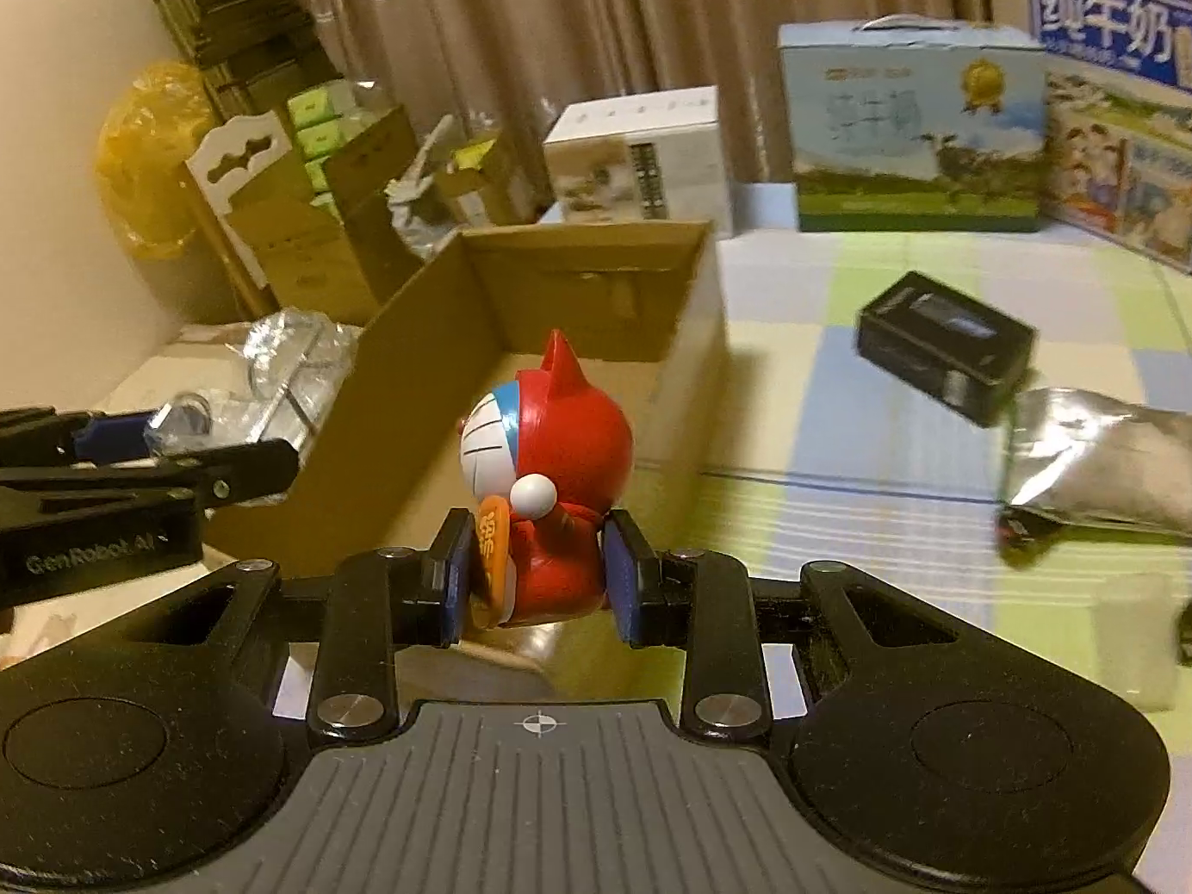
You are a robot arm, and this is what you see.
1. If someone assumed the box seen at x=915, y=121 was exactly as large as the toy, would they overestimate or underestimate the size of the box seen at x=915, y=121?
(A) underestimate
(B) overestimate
A
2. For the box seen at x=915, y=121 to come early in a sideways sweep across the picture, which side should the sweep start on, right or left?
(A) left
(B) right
B
